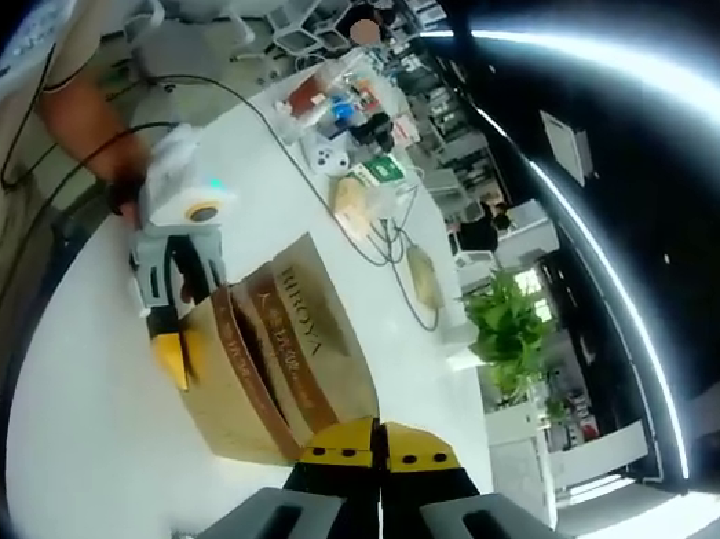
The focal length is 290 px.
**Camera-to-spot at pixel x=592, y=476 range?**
Around 261 centimetres

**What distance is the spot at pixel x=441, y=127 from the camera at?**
Around 557 centimetres

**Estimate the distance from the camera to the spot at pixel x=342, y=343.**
Around 13 centimetres

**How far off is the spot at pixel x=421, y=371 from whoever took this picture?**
Around 67 centimetres

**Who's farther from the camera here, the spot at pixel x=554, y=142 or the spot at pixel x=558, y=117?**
The spot at pixel x=554, y=142

